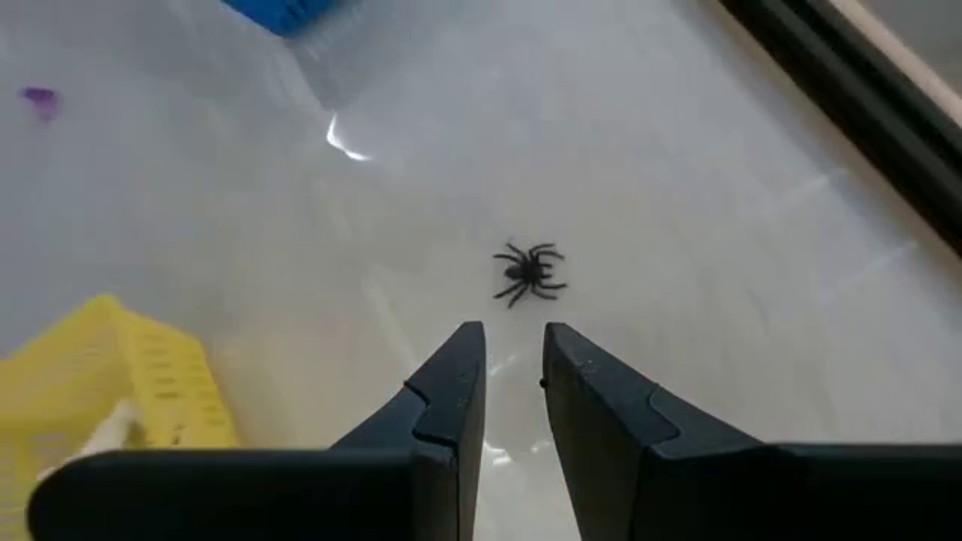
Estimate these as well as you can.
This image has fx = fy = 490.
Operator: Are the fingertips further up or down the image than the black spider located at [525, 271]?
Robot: Down.
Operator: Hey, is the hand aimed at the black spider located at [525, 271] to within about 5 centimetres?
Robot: Yep.
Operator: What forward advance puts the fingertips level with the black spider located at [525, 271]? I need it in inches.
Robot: About 4.3 inches.
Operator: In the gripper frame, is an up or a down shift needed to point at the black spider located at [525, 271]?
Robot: Down.
